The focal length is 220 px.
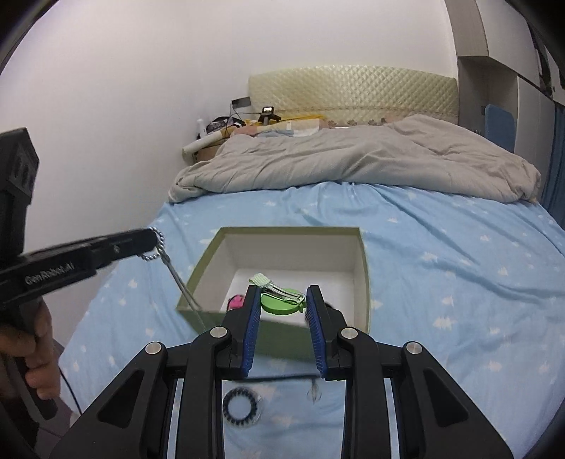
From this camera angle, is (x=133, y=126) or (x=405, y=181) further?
(x=133, y=126)

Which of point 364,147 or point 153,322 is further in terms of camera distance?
point 364,147

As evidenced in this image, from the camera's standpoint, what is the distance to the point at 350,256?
358 millimetres

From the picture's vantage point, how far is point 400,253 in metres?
0.40

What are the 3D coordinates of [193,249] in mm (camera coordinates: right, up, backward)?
(-216, -36, -511)

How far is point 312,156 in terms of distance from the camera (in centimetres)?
68.6

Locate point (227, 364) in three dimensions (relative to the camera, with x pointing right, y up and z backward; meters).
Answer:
(-0.019, -0.045, -0.065)

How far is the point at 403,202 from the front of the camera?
20.88 inches

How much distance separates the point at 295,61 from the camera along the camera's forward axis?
4.209 feet

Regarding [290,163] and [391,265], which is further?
[290,163]

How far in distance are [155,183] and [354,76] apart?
1581mm

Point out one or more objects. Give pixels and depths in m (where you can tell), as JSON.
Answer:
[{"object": "chain", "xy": [159, 249]}, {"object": "round green hair clip", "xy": [281, 304], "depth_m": 0.116}]

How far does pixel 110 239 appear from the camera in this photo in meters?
0.12

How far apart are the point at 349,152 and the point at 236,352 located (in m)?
0.69

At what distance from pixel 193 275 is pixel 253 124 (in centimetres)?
148.2

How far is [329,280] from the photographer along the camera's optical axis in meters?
0.38

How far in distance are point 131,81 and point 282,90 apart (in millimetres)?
1094

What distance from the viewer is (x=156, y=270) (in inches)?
18.45
